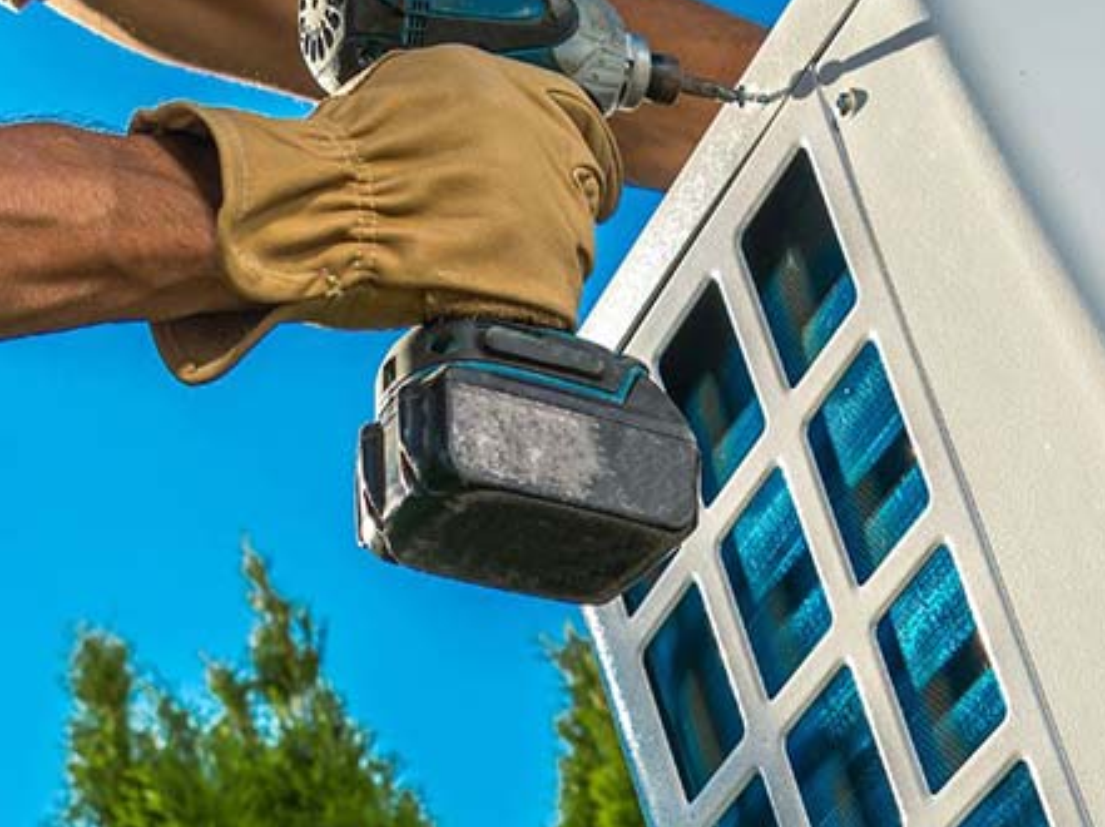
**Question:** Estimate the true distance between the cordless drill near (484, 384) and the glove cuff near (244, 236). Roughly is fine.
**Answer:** 0.1 meters.

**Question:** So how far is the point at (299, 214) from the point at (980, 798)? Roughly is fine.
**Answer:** 0.3 meters.

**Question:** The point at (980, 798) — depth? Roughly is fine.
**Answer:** 1.4 meters.

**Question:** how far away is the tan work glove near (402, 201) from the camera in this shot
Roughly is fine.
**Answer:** 1.3 meters.

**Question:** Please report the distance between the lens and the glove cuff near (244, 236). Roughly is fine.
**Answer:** 1.3 meters.

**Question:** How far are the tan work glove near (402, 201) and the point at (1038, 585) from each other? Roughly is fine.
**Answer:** 0.3 meters.

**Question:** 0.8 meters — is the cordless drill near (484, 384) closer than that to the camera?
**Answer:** No.

